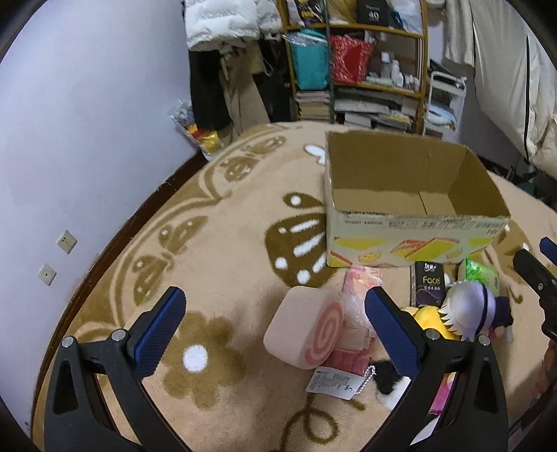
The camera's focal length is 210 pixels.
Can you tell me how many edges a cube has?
Twelve edges
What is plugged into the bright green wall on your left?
The wall on the left is white, not green, and its outlets have nothing plugged in.
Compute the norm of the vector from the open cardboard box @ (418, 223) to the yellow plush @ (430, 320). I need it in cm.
10.1 centimetres or so.
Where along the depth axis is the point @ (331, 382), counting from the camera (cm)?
Roughly 16.8 centimetres from the viewpoint.
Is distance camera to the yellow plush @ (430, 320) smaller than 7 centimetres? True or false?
false
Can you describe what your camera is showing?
A patterned beige and brown surface holds an open cardboard box and an assortment of small colourful items, with black gripper parts in front and a cluttered shelf behind.
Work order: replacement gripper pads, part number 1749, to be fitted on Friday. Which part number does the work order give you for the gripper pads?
Part number 1749
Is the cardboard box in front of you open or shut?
It is open.
